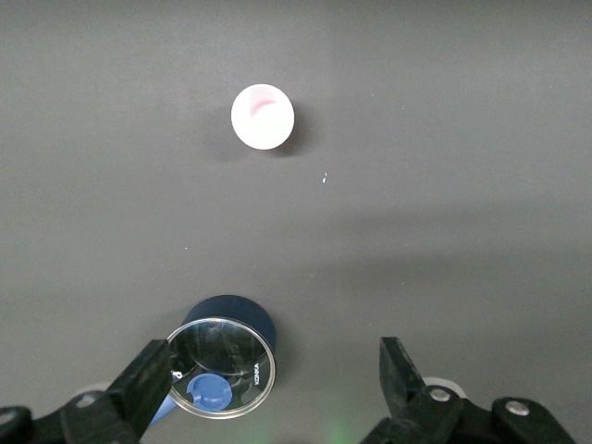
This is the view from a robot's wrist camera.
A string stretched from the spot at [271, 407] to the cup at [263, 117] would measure 49.4 centimetres.
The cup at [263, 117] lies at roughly 47.7 centimetres from the camera.
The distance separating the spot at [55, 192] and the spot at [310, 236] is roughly 39.0 centimetres.
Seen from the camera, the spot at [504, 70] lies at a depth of 49.2 centimetres.
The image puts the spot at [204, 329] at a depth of 51.5 centimetres.
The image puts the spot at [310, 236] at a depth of 55.5 centimetres.
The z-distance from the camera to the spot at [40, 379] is 61.9 centimetres.
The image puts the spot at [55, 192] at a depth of 53.5 centimetres.
